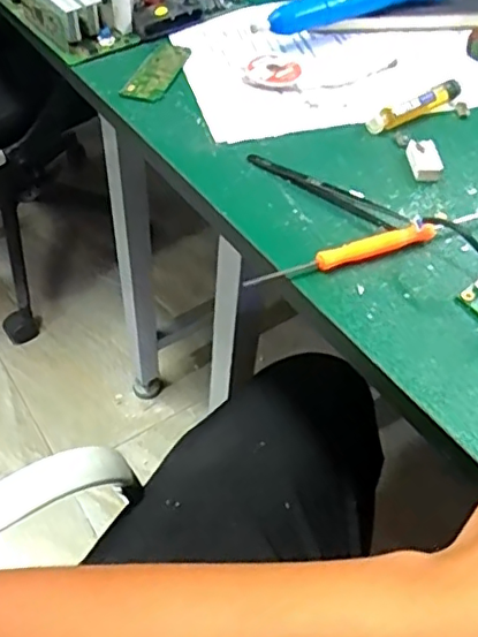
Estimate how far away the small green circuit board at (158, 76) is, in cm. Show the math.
Opposite edges: (179, 46), (137, 101)
Physical size ≈ 5.9 cm
Size in the image = √((179 - 137)² + (101 - 46)²) = 69 px
Focal length ≈ 650 px
Distance = focal length · physical size / size in the image = 650 · 5.9 / 69 = 55.6 cm
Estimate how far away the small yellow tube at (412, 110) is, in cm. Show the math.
Opposite edges: (366, 128), (460, 86)
Physical size ≈ 7.9 cm
Size in the image = √((460 - 366)² + (128 - 86)²) = 103 px
Distance = focal length · physical size / size in the image = 650 · 7.9 / 103 = 49.9 cm
